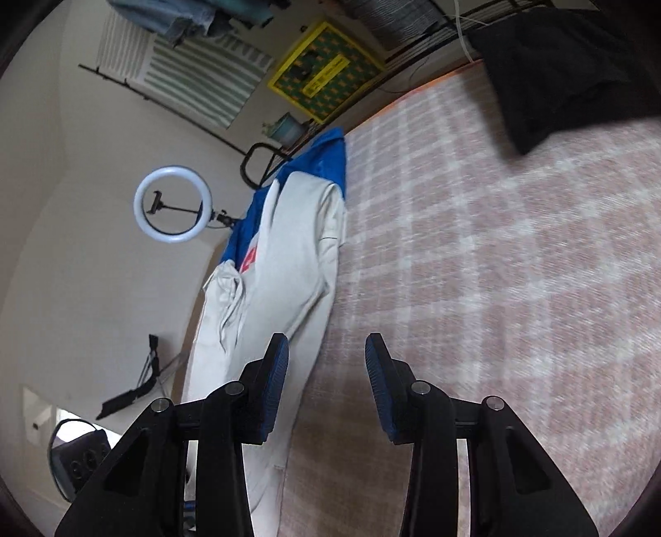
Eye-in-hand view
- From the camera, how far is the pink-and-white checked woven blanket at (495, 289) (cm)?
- Looks like 12 cm.
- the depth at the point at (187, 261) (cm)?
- 253 cm, roughly.
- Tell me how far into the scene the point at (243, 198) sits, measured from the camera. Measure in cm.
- Depth: 193 cm.
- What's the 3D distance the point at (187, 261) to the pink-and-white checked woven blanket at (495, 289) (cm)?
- That's roughly 291 cm.
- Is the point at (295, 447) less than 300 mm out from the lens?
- Yep
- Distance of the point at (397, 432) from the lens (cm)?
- Looks like 7 cm.
